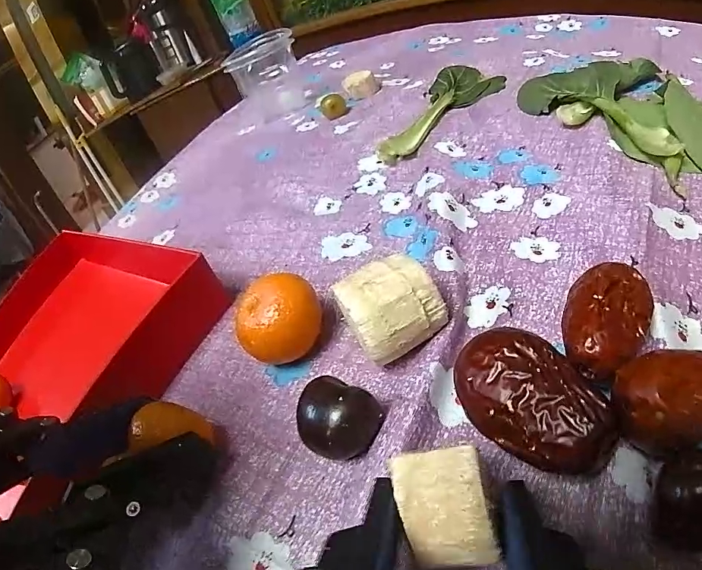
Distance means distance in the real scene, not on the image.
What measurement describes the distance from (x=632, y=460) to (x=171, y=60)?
6.330ft

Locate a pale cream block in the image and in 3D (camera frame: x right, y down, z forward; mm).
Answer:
[445,506], at (21, 51, 97)

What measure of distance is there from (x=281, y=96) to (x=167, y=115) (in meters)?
1.276

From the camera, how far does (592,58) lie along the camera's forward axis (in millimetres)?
345

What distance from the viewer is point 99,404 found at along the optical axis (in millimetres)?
182

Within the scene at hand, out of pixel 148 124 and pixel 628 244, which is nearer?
pixel 628 244

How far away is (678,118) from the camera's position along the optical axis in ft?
0.664

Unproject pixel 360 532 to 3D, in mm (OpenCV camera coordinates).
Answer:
(0, 53, 91)

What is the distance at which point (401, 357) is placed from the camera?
169 mm

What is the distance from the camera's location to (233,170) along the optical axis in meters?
0.394

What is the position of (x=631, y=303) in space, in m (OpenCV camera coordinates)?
(0.085, 0.003, 0.125)

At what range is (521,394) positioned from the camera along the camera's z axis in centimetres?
11.2

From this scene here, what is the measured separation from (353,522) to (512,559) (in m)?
0.061

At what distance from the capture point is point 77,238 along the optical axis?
13.16 inches

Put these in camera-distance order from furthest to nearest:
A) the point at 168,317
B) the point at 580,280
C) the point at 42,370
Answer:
1. the point at 42,370
2. the point at 168,317
3. the point at 580,280

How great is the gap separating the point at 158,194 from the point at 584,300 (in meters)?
0.409

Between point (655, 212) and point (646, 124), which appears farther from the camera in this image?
point (646, 124)

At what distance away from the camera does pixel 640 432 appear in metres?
0.097
